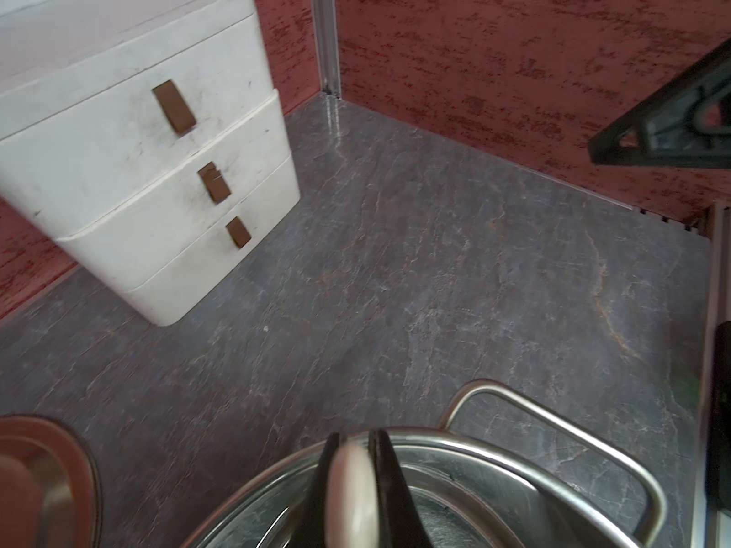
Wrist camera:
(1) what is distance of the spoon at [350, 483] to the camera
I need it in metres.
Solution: 0.071 metres from the camera.
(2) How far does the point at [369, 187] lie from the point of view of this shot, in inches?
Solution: 19.9 inches, roughly.
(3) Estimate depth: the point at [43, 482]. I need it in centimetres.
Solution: Estimated at 28.0 centimetres.
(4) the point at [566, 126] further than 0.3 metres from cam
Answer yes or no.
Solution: yes
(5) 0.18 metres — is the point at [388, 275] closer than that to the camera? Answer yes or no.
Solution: no
